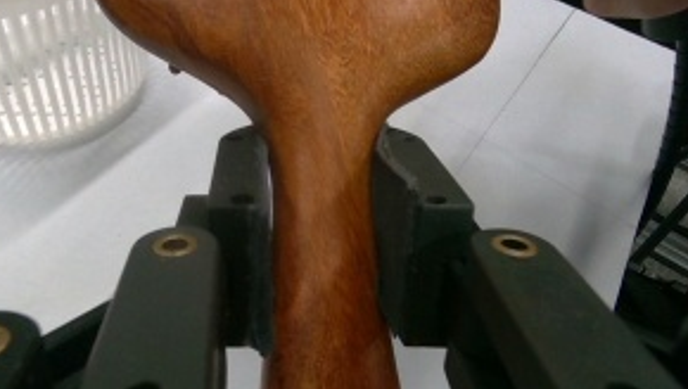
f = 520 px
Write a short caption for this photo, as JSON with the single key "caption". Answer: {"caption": "A robot gripper holds the narrow part of a smooth wooden object above a table."}
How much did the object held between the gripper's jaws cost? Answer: The photo doesn't show what it cost, so I can't tell.
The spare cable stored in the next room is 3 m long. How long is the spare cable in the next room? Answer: 3 m
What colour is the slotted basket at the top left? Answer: White
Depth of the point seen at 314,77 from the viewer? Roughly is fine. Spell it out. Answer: nine centimetres
